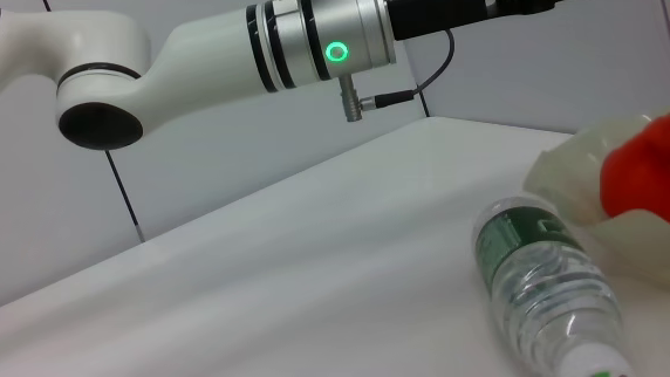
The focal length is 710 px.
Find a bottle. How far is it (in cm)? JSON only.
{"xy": [556, 315], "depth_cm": 34.0}
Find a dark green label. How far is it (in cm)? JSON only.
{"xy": [518, 227], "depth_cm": 40.9}
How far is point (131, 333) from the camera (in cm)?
58.9
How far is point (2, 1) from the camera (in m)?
0.737
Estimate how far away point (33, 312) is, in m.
0.713
